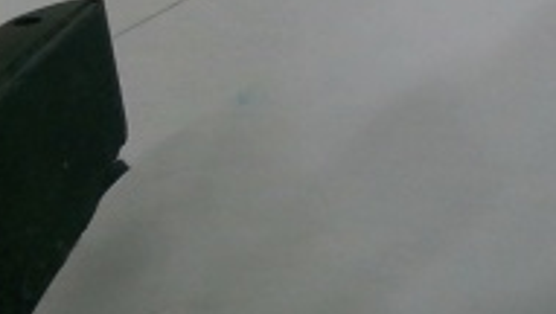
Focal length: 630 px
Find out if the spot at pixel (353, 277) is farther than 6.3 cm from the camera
Yep.
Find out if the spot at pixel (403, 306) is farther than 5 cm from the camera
Yep.
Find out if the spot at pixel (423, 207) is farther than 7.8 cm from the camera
Yep.
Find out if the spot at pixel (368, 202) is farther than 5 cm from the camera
Yep.
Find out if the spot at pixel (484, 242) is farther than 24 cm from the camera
Nope.
